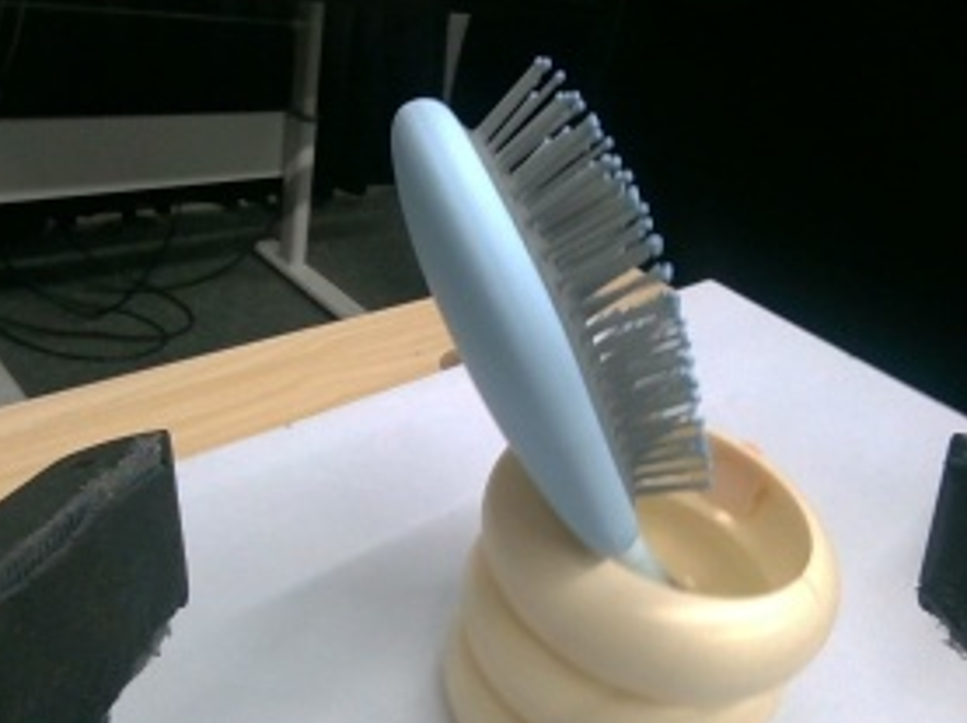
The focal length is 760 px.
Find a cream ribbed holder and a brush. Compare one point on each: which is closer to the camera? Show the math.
Cream ribbed holder: pixel (616, 675), depth ≈ 18.8 cm
Brush: pixel (532, 239), depth ≈ 12.9 cm
Depths: 12.9 < 18.8
Closer: brush
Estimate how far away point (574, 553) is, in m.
0.188
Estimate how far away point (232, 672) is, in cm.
24.8
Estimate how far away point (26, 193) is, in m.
1.408
